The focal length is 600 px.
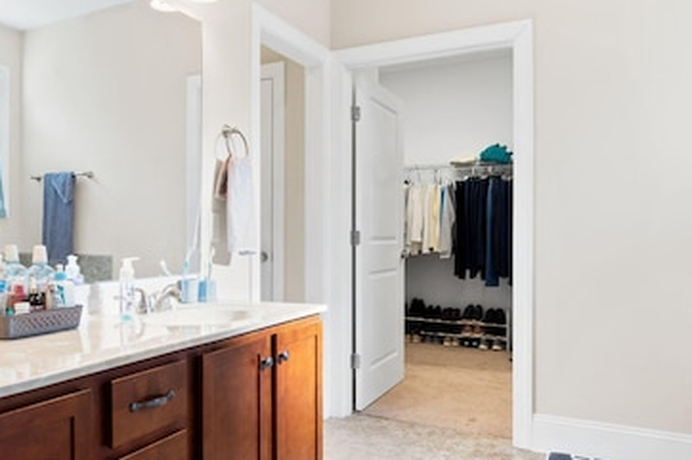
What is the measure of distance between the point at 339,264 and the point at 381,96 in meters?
1.17

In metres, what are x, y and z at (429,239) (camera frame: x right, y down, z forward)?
(0.71, 0.09, 5.62)

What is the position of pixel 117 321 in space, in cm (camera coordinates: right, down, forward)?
(-71, 28, 178)

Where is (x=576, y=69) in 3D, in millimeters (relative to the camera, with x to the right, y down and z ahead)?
(1084, -773, 3130)

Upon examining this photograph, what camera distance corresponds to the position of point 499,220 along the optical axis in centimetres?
541

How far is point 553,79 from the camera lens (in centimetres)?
316

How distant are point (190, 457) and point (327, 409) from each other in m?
2.16

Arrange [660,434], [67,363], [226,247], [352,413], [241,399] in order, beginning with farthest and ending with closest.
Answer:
1. [352,413]
2. [660,434]
3. [226,247]
4. [241,399]
5. [67,363]

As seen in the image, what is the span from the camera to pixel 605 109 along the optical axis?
10.1 ft

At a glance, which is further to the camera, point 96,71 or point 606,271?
point 606,271

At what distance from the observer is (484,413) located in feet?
12.2

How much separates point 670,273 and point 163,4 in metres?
2.51

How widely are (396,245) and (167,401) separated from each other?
296 cm

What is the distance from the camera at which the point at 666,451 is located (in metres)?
2.98

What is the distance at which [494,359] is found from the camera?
524cm

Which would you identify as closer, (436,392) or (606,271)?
(606,271)

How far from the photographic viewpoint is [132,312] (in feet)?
6.39

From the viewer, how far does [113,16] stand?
6.51ft

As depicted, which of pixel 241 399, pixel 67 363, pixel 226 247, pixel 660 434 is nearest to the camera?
pixel 67 363

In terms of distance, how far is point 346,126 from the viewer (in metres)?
3.56

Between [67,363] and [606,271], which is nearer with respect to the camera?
[67,363]

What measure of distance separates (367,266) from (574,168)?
48.8 inches

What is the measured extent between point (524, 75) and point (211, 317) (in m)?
2.07
